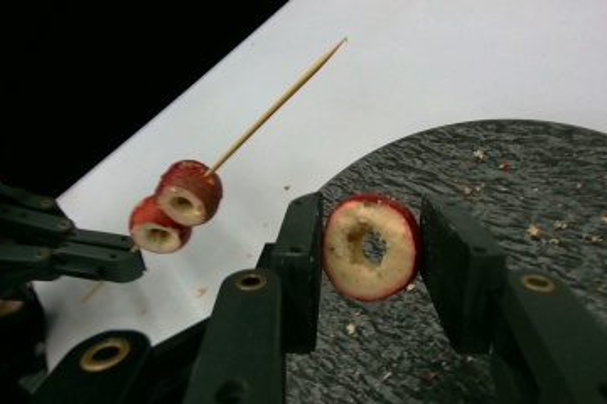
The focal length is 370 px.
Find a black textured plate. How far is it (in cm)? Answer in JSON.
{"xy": [558, 179], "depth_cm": 16.9}
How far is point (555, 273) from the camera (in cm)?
15.2
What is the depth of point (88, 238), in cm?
21.8
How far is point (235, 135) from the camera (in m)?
0.34
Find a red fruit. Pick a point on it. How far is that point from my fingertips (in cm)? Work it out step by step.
Where the fingertips would meet: pixel (370, 222), depth ≈ 11.2 cm
Red fruit: pixel (368, 214), depth ≈ 8.4 cm
Forward = object depth - fingertip depth = 8.4 - 11.2 = -2.8 cm
Right of the fingertips ≈ -0.3 cm
Down from the fingertips ≈ -0.4 cm
Distance = √(forward² + right² + down²) = √((-2.8)² + (-0.3)² + (-0.4)²) = 2.8 cm
